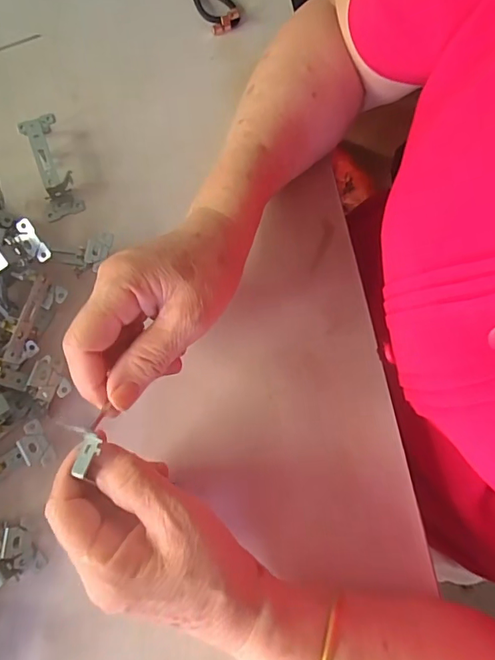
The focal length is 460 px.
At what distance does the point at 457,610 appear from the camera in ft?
1.07

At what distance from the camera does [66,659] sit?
0.32 m

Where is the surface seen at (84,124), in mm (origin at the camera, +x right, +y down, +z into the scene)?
(-151, -191, 393)

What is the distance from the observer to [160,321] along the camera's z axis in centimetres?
26.3

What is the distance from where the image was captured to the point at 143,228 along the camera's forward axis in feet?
1.19

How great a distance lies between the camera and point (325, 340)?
0.37m

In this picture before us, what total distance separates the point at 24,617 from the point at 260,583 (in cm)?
16.8

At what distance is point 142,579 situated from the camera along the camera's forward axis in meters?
0.25

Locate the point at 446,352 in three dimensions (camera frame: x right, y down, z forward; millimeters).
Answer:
(106, 9, 266)

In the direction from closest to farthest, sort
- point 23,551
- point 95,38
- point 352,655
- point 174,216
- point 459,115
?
point 459,115 < point 352,655 < point 23,551 < point 174,216 < point 95,38

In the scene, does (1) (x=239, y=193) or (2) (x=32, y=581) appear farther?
(2) (x=32, y=581)

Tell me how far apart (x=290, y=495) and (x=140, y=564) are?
0.13 m

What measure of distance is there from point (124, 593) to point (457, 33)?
34.4 centimetres

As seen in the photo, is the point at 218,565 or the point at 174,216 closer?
the point at 218,565

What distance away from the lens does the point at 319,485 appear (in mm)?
355

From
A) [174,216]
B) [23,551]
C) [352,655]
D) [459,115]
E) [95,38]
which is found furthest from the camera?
[95,38]

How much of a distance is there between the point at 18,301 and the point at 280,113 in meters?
0.25

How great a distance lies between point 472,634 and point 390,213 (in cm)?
25.5

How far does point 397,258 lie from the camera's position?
285 millimetres

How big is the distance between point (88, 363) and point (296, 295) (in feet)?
0.60

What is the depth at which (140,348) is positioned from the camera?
10.21 inches

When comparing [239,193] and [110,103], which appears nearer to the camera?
[239,193]

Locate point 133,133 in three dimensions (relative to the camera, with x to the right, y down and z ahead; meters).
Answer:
(-0.104, -0.180, 0.391)
